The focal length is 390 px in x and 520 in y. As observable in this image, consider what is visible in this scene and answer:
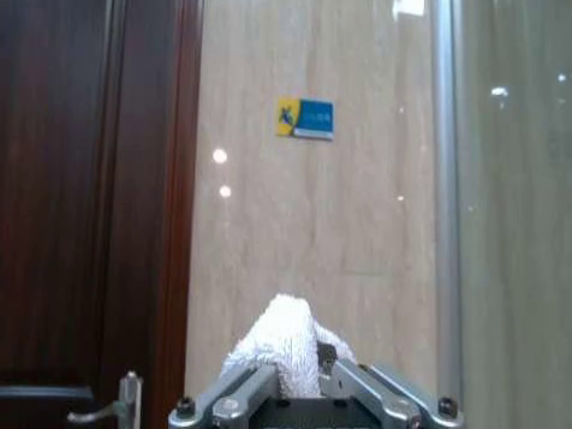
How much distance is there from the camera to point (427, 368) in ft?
2.62

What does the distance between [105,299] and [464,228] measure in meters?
0.77

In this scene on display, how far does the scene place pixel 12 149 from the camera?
2.763 ft

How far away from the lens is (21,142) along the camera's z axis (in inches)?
33.31

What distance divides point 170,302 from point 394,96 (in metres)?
0.58

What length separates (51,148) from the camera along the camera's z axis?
0.85 meters

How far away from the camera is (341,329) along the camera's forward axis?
79.3cm

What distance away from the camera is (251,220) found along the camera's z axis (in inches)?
31.34

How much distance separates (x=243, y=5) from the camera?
0.86 meters

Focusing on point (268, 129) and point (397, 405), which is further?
point (268, 129)

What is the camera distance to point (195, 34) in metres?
0.81

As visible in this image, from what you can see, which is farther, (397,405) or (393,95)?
(393,95)

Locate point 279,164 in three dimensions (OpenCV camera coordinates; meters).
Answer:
(-0.012, -0.079, 0.819)

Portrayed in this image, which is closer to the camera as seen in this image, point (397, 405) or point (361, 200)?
point (397, 405)

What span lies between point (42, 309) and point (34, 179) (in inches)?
8.29

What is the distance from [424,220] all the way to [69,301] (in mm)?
769

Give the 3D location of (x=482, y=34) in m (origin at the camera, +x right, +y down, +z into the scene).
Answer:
(0.436, -0.299, 0.872)

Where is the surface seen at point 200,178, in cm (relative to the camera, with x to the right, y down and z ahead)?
(-17.3, -5.5, 79.4)

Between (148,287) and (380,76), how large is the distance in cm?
61.6

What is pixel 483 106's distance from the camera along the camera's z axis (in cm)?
84.6

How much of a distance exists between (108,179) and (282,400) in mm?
815
